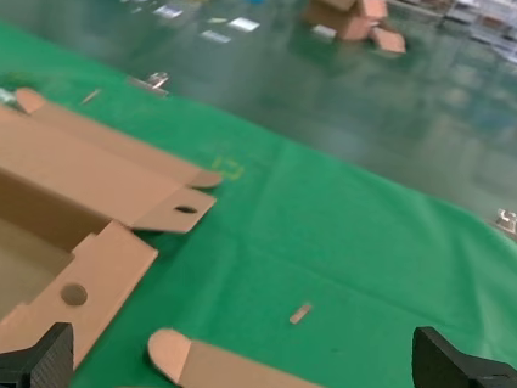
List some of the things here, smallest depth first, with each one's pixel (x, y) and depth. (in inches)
1. metal binder clip: [155, 83]; 32.3 in
2. white paper scrap: [166, 11]; 141.7 in
3. white paper scrap: [243, 24]; 149.5 in

